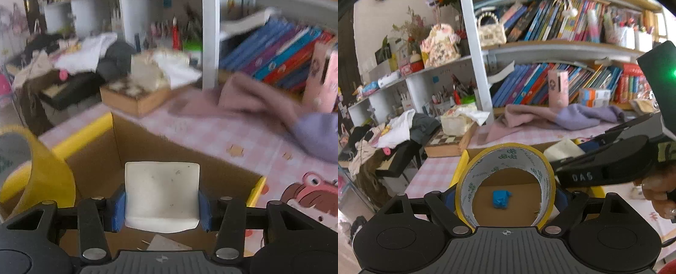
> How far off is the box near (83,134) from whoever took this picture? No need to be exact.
30 centimeters
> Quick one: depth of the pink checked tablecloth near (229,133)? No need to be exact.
47 centimeters
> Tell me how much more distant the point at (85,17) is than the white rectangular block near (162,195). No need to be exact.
87 centimeters
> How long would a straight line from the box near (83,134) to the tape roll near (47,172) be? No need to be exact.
19 centimeters
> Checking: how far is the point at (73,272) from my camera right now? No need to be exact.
5 centimeters
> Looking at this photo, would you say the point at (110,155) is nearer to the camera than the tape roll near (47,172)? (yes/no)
no
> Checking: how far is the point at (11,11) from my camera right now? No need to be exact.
168 centimeters
